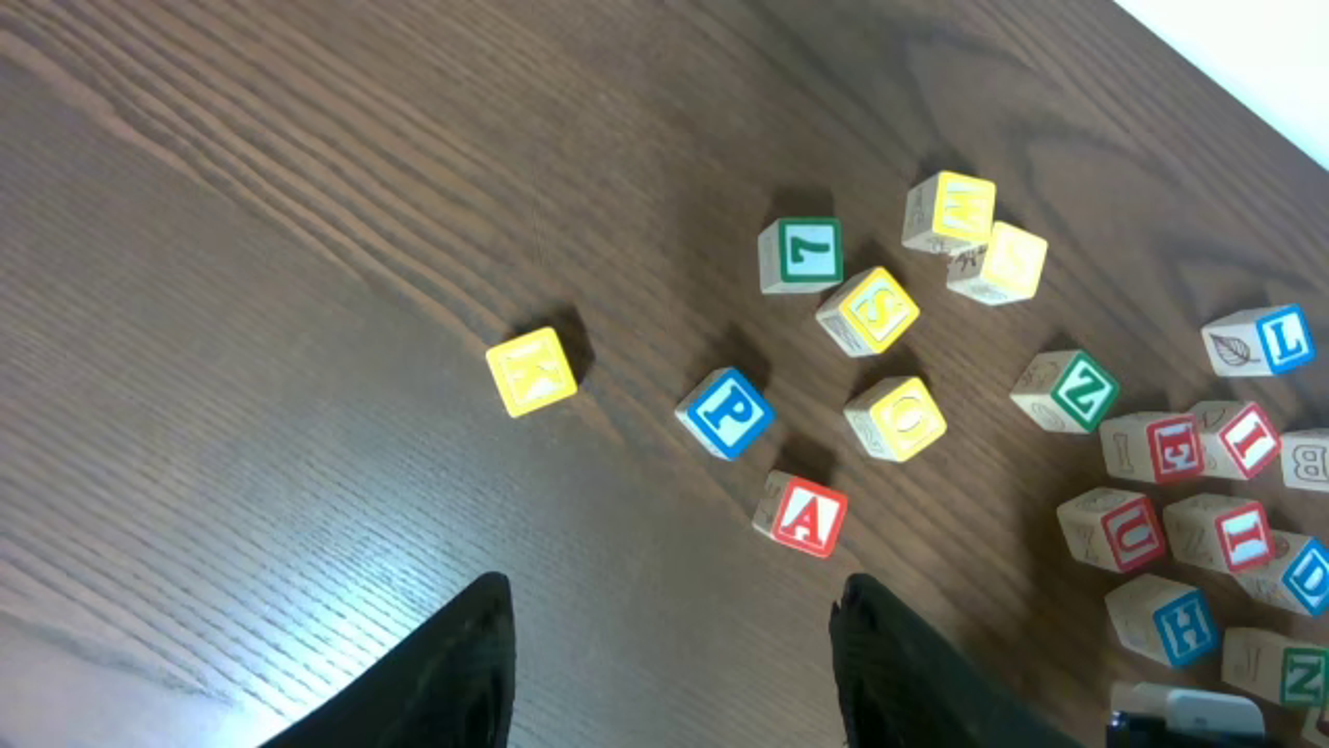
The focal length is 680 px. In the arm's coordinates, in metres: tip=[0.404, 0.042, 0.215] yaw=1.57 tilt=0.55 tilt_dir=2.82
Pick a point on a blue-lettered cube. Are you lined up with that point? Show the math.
Blue-lettered cube: pixel (727, 414)
Going straight down, the gripper lands at: (574, 476)
Gap right in the picture ≈ 0.064 m
Gap up in the picture ≈ 0.029 m
Picture right, in the arm's axes = (cos(yaw), sin(yaw)) = (cos(1.57), sin(1.57)) = (0.001, 1.000)
Picture up, in the arm's axes = (-sin(yaw), cos(yaw)) = (-1.000, 0.001)
Move = gap right × picture right + gap up × picture up = 0.064 × (0.001, 1.000) + 0.029 × (-1.000, 0.001) = (-0.029, 0.064) m
Target = tip + move = (0.404, 0.042) + (-0.029, 0.064) = (0.375, 0.106) m
Length of the move = √((-0.029)² + 0.064²) = 0.070 m
Lined up (within 0.02 m)? 0.070 ≥ 0.02, so no
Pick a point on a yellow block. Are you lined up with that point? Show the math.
Yellow block: pixel (528, 362)
Going straight down, the gripper lands at: (574, 476)
Gap right in the picture ≈ -0.021 m
Gap up in the picture ≈ 0.050 m
Picture right, in the arm's axes = (cos(yaw), sin(yaw)) = (cos(1.57), sin(1.57)) = (0.001, 1.000)
Picture up, in the arm's axes = (-sin(yaw), cos(yaw)) = (-1.000, 0.001)
Move = gap right × picture right + gap up × picture up = -0.021 × (0.001, 1.000) + 0.050 × (-1.000, 0.001) = (-0.050, -0.021) m
Target = tip + move = (0.404, 0.042) + (-0.050, -0.021) = (0.354, 0.021) m
Length of the move = √((-0.050)² + (-0.021)²) = 0.054 m
Lined up (within 0.02 m)? 0.054 ≥ 0.02, so no
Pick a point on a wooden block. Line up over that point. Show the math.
Wooden block: pixel (1257, 341)
Going straight down, the gripper lands at: (574, 476)
Gap right in the picture ≈ 0.345 m
Gap up in the picture ≈ 0.069 m
Picture right, in the arm's axes = (cos(yaw), sin(yaw)) = (cos(1.57), sin(1.57)) = (0.001, 1.000)
Picture up, in the arm's axes = (-sin(yaw), cos(yaw)) = (-1.000, 0.001)
Move = gap right × picture right + gap up × picture up = 0.345 × (0.001, 1.000) + 0.069 × (-1.000, 0.001) = (-0.069, 0.345) m
Target = tip + move = (0.404, 0.042) + (-0.069, 0.345) = (0.335, 0.387) m
Length of the move = √((-0.069)² + 0.345²) = 0.352 m
Already lined up (within 0.02 m)? 0.352 ≥ 0.02, so no
